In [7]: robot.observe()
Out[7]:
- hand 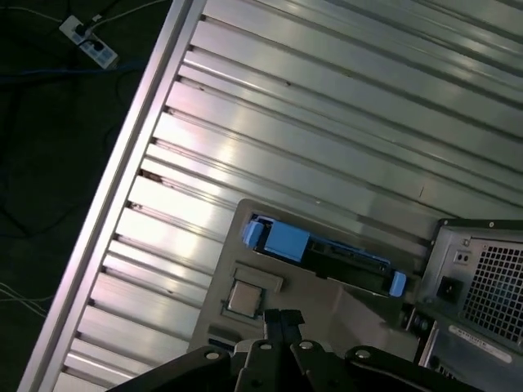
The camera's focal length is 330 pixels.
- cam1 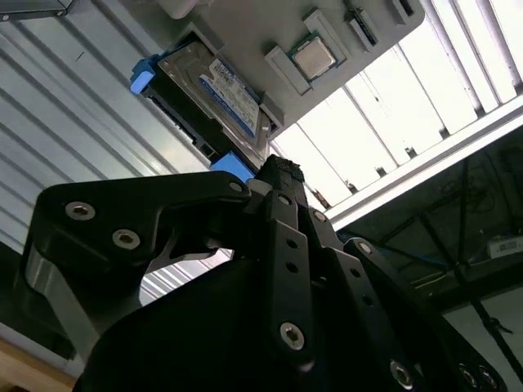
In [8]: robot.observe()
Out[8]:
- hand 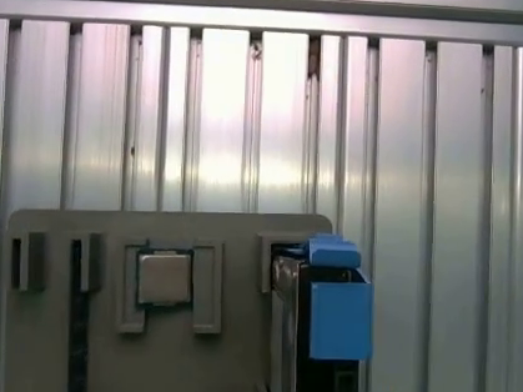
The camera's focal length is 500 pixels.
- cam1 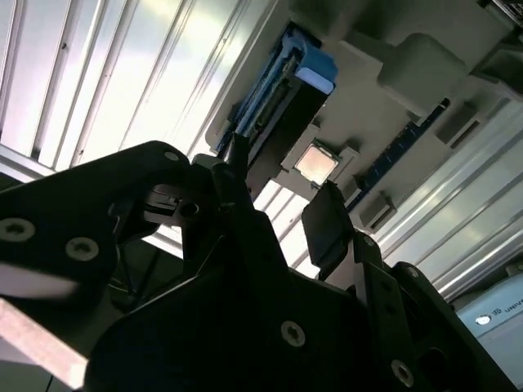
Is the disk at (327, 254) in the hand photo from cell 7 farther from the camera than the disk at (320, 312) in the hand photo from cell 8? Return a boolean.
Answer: true
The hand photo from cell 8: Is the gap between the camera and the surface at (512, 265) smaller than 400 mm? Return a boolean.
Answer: true
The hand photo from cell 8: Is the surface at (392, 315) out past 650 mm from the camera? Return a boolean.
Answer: false
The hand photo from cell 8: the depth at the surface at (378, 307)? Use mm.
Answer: 326 mm
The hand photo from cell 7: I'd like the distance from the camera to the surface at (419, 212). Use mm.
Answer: 385 mm
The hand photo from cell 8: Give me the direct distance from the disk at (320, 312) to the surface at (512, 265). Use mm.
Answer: 229 mm
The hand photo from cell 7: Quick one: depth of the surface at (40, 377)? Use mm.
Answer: 364 mm
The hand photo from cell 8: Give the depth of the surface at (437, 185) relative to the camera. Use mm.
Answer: 337 mm
